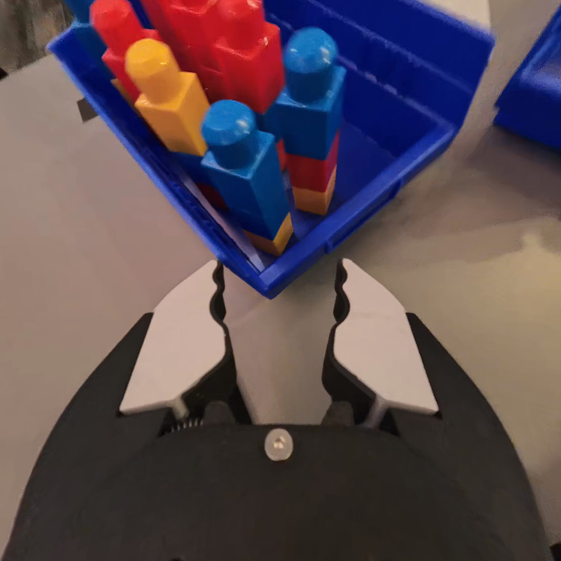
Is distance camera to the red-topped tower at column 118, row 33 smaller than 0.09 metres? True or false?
False.

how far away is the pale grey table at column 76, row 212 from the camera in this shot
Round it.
0.29 metres.

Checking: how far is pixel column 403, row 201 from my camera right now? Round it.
0.23 metres.

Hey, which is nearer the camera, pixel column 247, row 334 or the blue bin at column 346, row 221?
The blue bin at column 346, row 221.

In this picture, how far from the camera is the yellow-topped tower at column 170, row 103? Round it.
0.13 metres.

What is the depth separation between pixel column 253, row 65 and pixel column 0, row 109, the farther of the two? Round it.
0.23 metres.

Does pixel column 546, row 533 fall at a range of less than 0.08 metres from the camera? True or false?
False.

